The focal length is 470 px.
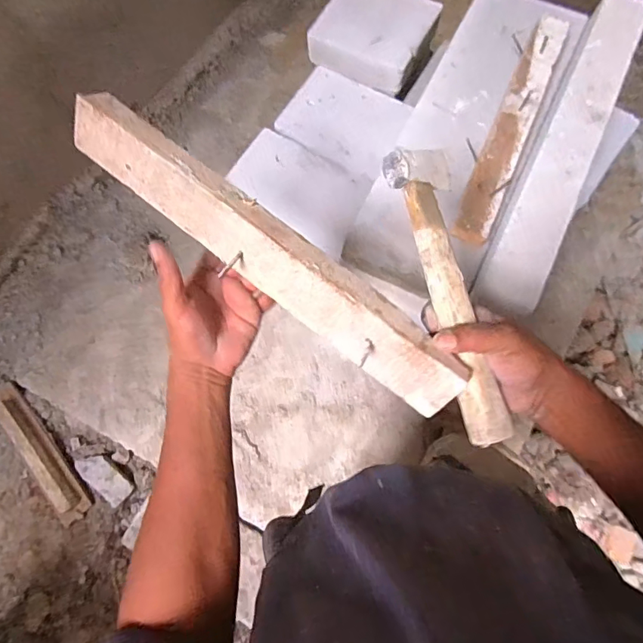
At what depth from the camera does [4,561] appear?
114.6 cm

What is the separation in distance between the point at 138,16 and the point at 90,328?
0.959 m

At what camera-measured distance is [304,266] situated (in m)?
0.389

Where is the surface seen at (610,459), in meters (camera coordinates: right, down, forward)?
(0.227, 0.108, 0.391)

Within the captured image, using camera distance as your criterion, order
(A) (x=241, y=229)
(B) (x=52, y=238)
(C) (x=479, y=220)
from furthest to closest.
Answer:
(B) (x=52, y=238)
(C) (x=479, y=220)
(A) (x=241, y=229)

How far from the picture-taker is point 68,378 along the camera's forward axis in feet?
4.192

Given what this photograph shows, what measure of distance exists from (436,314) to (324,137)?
60.1 cm

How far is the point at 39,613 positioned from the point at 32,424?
45.3 centimetres

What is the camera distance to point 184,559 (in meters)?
0.357

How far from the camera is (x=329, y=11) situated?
860mm

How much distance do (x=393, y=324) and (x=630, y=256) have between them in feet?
4.540

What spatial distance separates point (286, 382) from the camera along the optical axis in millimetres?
1318

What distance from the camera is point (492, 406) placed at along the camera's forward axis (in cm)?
40.3

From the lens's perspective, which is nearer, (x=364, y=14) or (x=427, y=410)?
(x=427, y=410)

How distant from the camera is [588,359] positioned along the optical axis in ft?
4.490

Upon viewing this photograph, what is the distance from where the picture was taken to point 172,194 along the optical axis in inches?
16.19

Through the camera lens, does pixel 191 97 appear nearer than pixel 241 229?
No

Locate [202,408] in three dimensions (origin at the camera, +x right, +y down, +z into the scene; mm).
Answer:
(-107, 77, 416)

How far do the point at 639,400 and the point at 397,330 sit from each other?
1.282 metres

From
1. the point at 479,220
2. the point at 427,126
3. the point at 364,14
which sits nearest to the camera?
the point at 479,220

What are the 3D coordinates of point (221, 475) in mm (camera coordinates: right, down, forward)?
(-87, 131, 403)

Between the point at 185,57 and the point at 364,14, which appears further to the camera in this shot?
the point at 185,57

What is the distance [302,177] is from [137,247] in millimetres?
673
